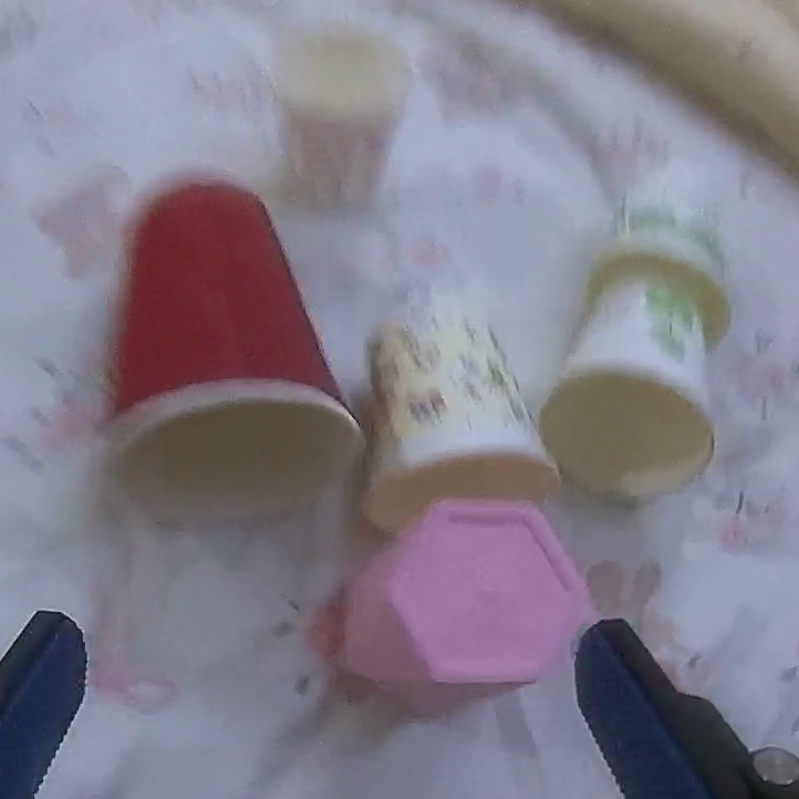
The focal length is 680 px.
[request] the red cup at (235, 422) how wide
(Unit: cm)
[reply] 7.0
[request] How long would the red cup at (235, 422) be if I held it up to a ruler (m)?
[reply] 0.123
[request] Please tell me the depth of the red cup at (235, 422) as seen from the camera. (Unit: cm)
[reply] 20.8
